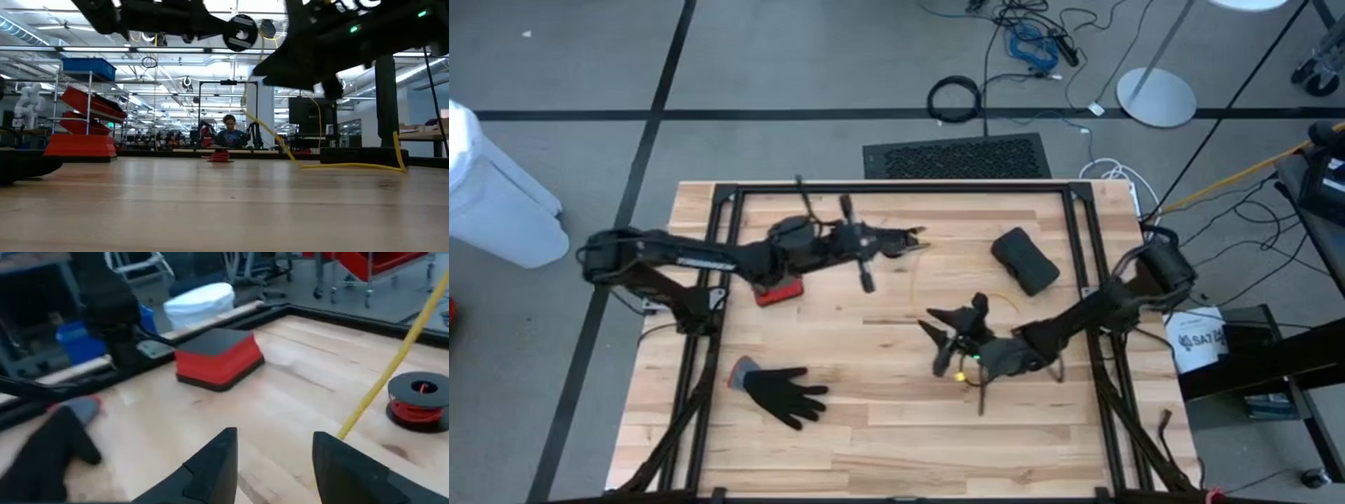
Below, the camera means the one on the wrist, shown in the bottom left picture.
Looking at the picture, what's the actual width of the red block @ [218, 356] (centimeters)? The real-world width of the red block @ [218, 356] is close to 13.5cm.
